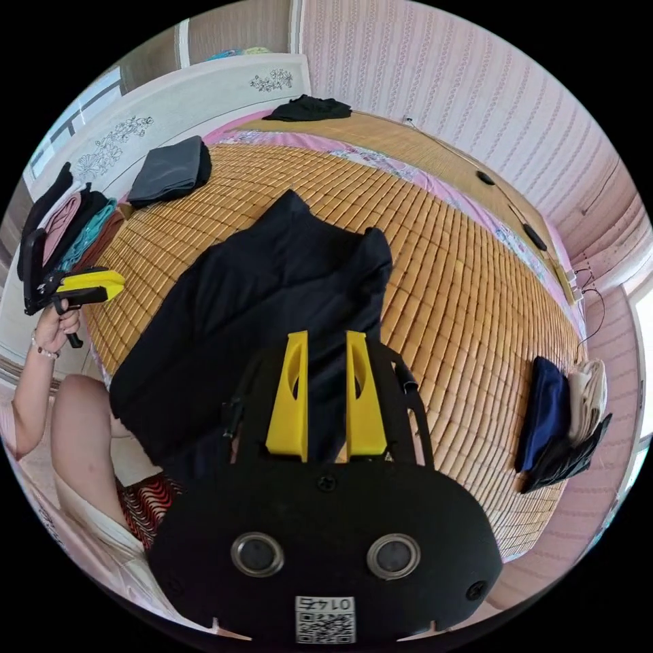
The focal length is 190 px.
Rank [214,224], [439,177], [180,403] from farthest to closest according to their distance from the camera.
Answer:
[439,177], [214,224], [180,403]

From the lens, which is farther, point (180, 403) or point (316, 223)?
point (316, 223)

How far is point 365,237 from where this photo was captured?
352 mm

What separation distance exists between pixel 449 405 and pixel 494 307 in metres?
0.28

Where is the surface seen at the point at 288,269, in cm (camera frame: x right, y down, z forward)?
(-7.2, -11.7, 33.2)

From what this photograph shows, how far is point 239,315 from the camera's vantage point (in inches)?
11.53

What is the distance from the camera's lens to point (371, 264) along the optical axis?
0.34 m

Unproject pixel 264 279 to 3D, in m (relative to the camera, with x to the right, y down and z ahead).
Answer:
(-0.110, -0.095, 0.318)

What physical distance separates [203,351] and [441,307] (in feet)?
1.44

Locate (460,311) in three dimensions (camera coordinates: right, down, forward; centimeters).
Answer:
(27.4, -4.4, 33.6)

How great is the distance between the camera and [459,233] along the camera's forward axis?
42.4cm

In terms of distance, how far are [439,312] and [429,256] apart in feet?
0.47

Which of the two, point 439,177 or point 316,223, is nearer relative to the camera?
point 316,223

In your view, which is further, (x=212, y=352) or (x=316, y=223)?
(x=316, y=223)

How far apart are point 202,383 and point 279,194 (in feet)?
1.56

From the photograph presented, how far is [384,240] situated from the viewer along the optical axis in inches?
14.17

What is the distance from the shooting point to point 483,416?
273 mm

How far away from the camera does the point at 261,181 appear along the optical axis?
1.426 ft

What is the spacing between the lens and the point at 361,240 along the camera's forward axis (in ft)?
1.16

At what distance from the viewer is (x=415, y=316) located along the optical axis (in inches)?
12.85

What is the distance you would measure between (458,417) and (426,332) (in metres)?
0.17

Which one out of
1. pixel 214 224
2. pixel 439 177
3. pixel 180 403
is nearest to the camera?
pixel 180 403

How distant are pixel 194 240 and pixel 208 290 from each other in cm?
18.1
